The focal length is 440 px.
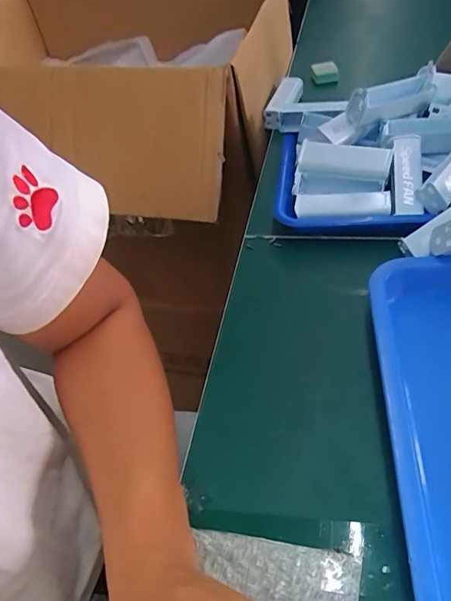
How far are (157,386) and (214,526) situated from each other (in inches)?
4.36

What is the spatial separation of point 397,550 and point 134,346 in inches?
9.37

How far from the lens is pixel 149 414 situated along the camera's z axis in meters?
0.32

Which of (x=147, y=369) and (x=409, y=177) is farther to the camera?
(x=409, y=177)

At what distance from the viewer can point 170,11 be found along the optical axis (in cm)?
109.2

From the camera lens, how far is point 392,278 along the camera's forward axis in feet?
1.26

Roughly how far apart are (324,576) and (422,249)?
313 millimetres

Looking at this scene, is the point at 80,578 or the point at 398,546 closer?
the point at 398,546

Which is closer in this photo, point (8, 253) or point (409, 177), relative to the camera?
point (8, 253)

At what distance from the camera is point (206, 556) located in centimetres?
27.6

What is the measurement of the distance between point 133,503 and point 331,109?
0.52 metres

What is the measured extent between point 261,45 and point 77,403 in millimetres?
618

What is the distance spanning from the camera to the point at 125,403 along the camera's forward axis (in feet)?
1.02

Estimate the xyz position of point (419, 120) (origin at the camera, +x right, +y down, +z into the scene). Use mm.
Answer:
(218, -198, 498)

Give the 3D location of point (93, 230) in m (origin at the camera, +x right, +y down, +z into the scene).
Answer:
(-0.086, -0.044, 0.309)

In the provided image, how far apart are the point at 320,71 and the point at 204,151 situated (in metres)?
0.31

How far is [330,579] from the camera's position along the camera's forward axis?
9.90 inches

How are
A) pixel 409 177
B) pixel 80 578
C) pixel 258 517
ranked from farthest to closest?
pixel 409 177
pixel 80 578
pixel 258 517

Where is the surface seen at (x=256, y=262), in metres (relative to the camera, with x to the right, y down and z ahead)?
(0.035, -0.038, 0.476)

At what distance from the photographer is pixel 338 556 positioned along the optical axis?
260 millimetres

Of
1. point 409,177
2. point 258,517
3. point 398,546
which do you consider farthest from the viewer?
point 409,177

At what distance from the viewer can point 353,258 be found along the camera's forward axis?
46.4cm

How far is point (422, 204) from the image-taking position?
1.452 ft
